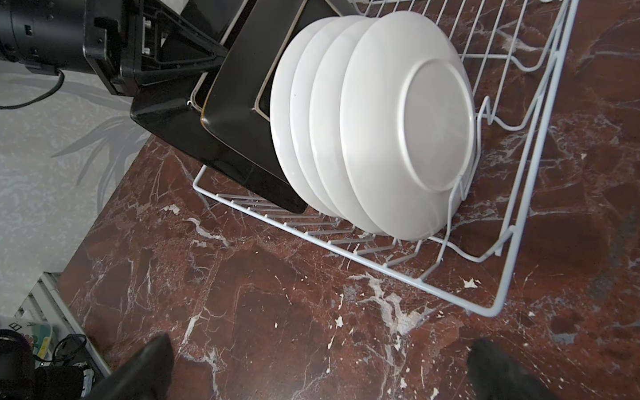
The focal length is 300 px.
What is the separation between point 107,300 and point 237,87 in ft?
1.580

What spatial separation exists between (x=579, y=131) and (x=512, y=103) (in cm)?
7.1

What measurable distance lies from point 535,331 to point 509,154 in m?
0.168

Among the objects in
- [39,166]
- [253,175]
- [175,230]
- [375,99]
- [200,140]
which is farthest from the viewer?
[39,166]

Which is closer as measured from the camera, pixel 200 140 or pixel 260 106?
pixel 260 106

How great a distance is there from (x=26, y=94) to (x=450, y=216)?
0.761 m

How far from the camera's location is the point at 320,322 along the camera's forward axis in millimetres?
357

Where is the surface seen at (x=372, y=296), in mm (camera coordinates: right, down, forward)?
(58, 100, 343)

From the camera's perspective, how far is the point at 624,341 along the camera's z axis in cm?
24.8

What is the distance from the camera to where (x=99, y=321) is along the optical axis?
0.519 meters

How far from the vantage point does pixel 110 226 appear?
61.4cm

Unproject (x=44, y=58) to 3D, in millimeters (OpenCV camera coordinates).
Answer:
(-203, -98, 211)

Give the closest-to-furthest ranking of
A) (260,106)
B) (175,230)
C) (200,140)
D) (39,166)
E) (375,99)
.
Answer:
1. (375,99)
2. (260,106)
3. (200,140)
4. (175,230)
5. (39,166)

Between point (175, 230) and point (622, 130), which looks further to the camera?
point (175, 230)

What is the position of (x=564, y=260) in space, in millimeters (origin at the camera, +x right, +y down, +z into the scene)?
(224, 51, 282)

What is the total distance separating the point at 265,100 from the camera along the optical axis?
264mm

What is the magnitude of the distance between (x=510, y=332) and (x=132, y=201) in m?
0.660

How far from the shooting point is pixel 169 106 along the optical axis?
263 millimetres

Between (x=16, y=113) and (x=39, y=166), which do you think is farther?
(x=39, y=166)

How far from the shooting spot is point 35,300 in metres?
0.624

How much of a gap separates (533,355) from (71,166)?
2.744ft

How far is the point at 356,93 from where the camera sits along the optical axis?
223 mm

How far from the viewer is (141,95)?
26.0 centimetres
